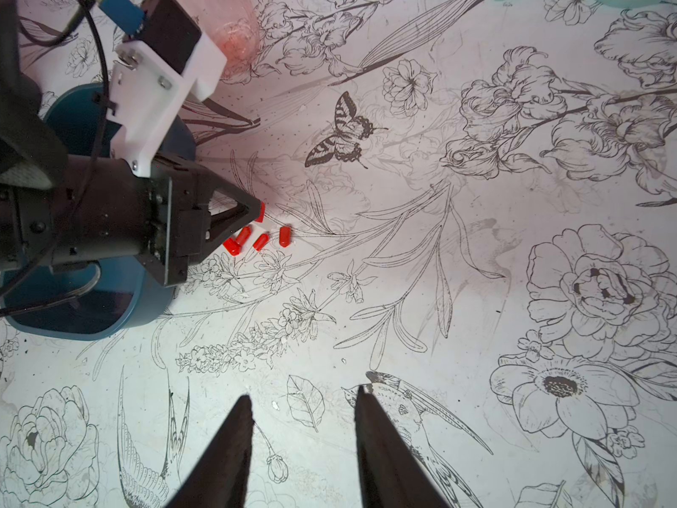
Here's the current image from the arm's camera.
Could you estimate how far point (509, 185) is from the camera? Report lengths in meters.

0.286 meters.

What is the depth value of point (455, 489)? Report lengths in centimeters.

24.6 centimeters.

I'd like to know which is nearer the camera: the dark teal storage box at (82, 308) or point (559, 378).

Point (559, 378).

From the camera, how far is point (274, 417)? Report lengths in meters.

0.266 meters.

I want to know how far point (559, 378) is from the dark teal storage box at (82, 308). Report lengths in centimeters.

47.3 centimeters.

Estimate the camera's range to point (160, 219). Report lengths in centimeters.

16.1 centimeters.

